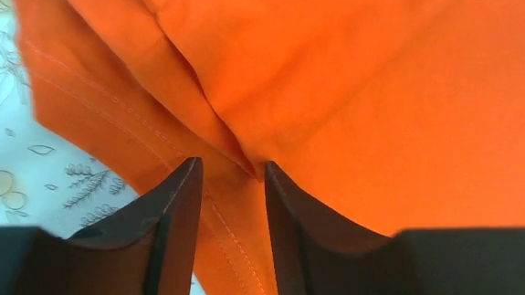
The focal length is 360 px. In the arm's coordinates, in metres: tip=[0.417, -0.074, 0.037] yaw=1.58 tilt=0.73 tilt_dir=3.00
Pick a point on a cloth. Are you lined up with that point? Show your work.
Cloth: pixel (341, 42)
Going straight down, the gripper lands at: (228, 162)
Gap right in the image ≈ 0.046 m
Gap up in the image ≈ 0.051 m
Image right, in the arm's axes = (cos(yaw), sin(yaw)) = (cos(1.58), sin(1.58)) = (-0.009, 1.000)
Image up, in the arm's axes = (-sin(yaw), cos(yaw)) = (-1.000, -0.009)
Move = gap right × image right + gap up × image up = 0.046 × (-0.009, 1.000) + 0.051 × (-1.000, -0.009) = (-0.051, 0.046) m
New position = tip + move = (0.417, -0.074) + (-0.051, 0.046) = (0.366, -0.028) m
Distance to move = √((-0.051)² + 0.046²) = 0.069 m
Lined up (within 0.02 m)? 0.069 ≥ 0.02, so no
